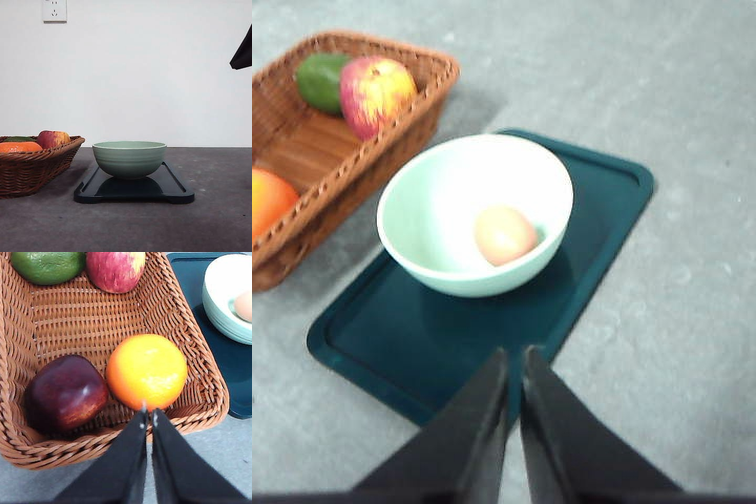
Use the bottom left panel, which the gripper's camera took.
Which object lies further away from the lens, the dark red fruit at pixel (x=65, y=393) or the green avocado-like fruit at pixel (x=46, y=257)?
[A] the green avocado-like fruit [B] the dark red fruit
[A] the green avocado-like fruit
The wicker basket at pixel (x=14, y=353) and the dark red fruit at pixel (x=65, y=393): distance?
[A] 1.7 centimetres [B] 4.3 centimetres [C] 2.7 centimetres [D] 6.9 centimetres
[D] 6.9 centimetres
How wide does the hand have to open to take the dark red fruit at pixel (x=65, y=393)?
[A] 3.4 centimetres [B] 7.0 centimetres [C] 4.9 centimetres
[B] 7.0 centimetres
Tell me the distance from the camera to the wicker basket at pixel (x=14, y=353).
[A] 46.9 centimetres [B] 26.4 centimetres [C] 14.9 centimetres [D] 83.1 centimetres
[B] 26.4 centimetres
